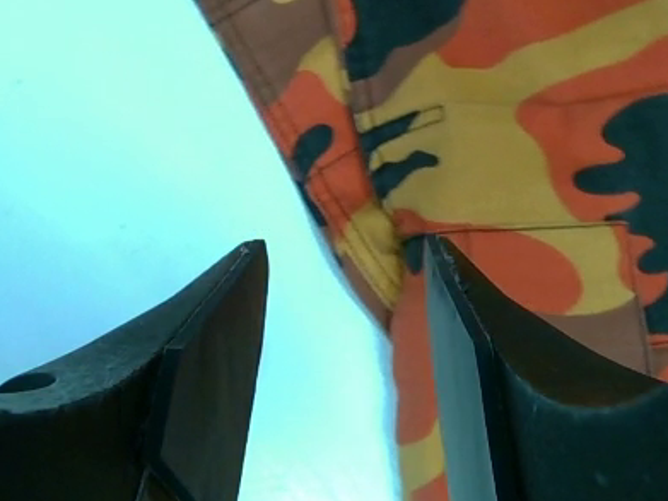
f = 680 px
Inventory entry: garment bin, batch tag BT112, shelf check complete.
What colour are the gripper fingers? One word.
Black
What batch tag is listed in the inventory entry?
The batch tag listed is BT112.
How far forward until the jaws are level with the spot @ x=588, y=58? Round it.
6 inches
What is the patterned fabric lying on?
A pale, bluish-white surface
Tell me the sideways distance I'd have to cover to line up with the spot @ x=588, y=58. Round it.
right by 4 inches
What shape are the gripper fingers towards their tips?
Tapered, narrowing upward
